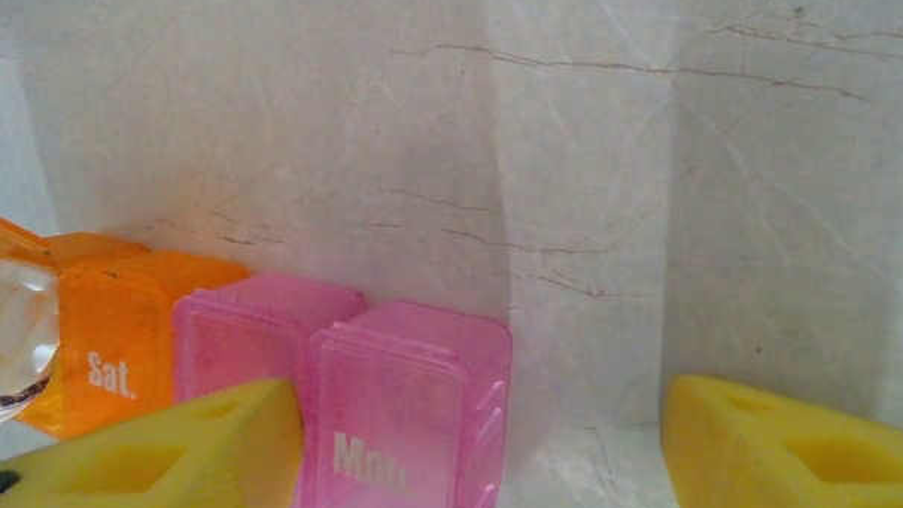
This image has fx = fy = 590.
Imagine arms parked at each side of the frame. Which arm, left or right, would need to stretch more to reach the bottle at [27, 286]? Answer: right
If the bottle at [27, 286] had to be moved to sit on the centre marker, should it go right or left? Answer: right
